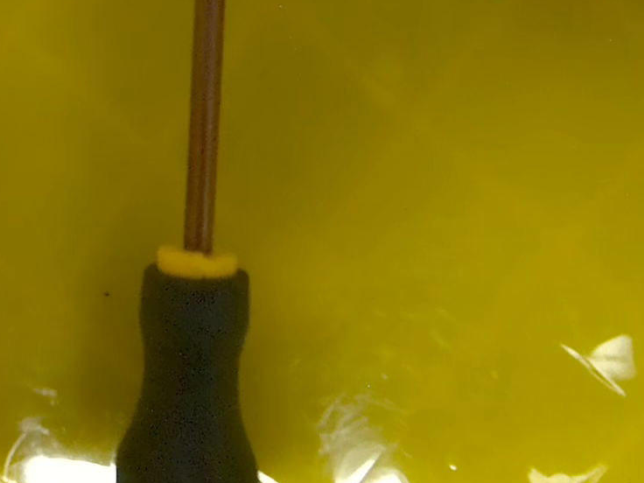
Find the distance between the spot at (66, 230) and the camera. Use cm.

9.8 centimetres

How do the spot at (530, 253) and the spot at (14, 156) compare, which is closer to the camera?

the spot at (14, 156)

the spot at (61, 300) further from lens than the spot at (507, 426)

no

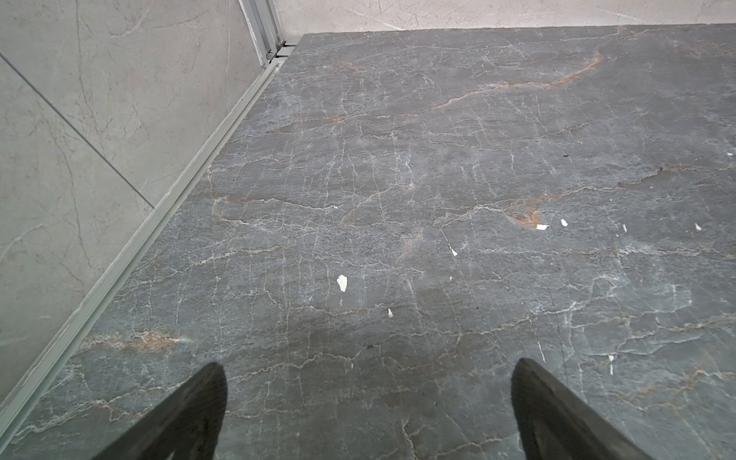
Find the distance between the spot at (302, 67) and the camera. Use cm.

35.4 centimetres

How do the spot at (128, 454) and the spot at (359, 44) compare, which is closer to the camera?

the spot at (128, 454)

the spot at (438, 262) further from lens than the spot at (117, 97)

no

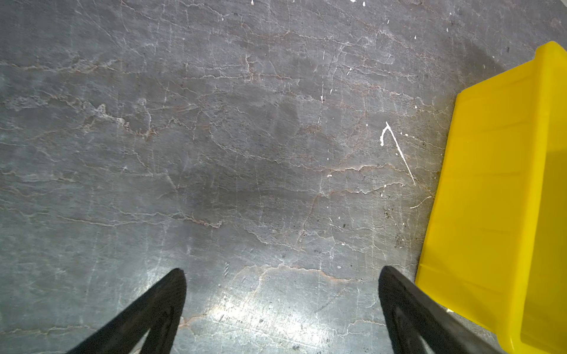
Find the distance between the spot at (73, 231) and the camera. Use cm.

12.9 centimetres

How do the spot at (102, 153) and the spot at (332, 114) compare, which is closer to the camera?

the spot at (102, 153)

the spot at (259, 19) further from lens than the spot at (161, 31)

yes

